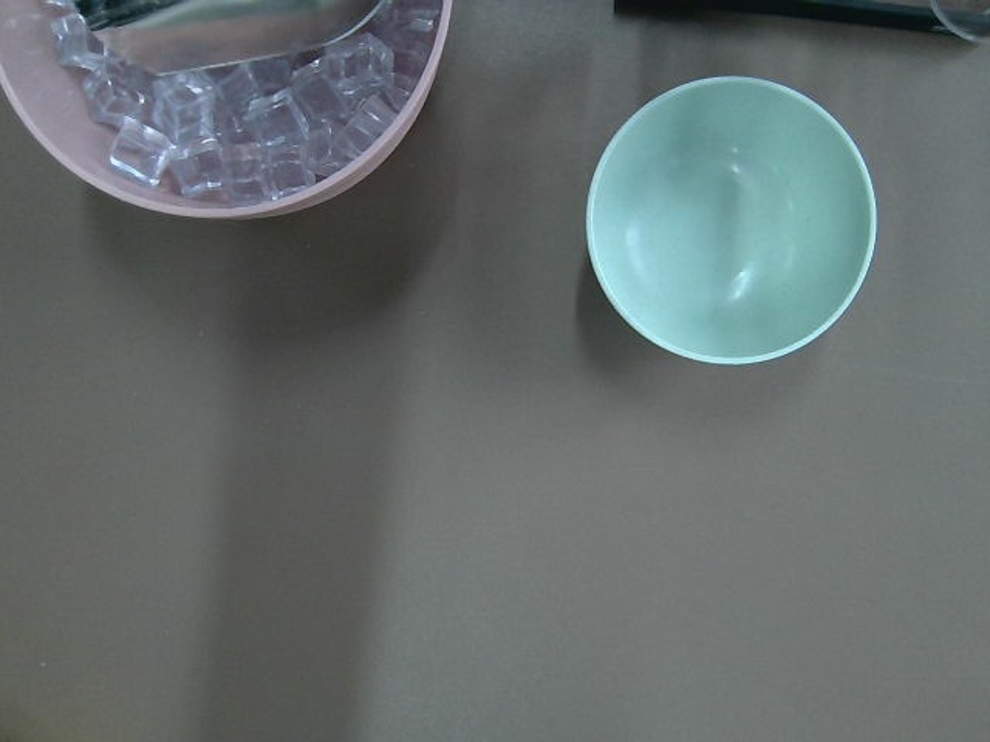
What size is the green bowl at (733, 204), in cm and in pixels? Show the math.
True size ≈ 13.6 cm
Opposite edges: (587, 221), (874, 221)
Size in the image = 874 - 587 = 287 px
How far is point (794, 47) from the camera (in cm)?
39.6
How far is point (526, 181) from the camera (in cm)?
39.5
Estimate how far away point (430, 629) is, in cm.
39.3
